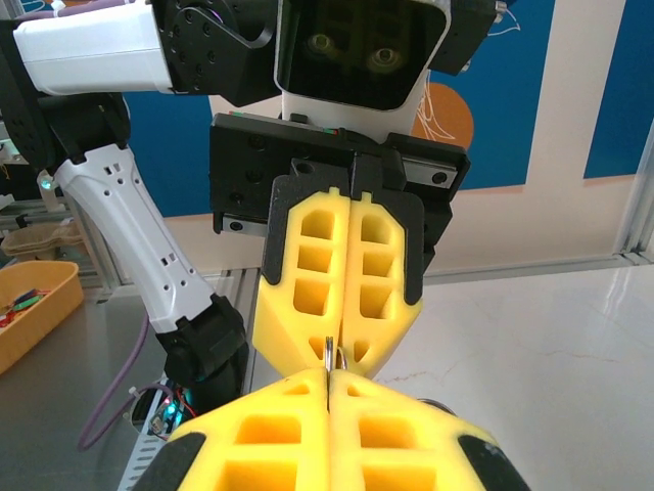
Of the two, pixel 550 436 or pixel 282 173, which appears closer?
pixel 282 173

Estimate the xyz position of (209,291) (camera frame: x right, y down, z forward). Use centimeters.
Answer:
(-12.8, 5.1, 44.9)

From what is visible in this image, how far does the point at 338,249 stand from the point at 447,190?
74mm

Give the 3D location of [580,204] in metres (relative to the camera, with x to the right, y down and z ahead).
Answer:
(0.488, -0.079, 0.760)

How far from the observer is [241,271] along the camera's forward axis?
779mm

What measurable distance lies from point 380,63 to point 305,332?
79 mm

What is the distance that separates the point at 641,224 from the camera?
2.508 feet

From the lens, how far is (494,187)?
0.731 metres

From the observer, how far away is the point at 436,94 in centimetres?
64.1

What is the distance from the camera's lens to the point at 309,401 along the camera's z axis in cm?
7.5

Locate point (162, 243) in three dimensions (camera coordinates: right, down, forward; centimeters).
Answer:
(-16.7, -0.2, 41.4)

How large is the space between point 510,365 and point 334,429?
0.541 metres

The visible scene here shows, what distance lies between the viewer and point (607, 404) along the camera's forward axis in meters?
0.468

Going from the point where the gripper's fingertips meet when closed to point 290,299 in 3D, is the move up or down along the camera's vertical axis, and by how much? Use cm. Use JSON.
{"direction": "up", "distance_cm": 1.8}

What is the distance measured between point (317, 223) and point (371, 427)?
71mm

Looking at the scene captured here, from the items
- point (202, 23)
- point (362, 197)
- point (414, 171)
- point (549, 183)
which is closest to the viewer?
point (362, 197)

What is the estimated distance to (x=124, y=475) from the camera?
436mm

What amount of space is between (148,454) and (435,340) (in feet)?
1.306

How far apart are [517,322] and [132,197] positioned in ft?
1.795

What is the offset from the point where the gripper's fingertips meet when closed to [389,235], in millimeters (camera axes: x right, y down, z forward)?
(20, -37, 39)

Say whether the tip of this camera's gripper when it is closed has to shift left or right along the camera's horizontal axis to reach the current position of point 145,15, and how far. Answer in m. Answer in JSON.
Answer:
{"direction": "left", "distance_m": 0.111}

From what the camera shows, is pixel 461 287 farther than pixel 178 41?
Yes

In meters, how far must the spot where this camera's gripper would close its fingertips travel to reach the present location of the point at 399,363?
0.483

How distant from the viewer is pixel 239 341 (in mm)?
463

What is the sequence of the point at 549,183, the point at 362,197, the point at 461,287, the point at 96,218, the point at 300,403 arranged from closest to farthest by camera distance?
the point at 300,403, the point at 362,197, the point at 96,218, the point at 461,287, the point at 549,183

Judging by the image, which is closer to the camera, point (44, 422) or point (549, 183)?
point (44, 422)

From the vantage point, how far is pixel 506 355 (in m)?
0.546
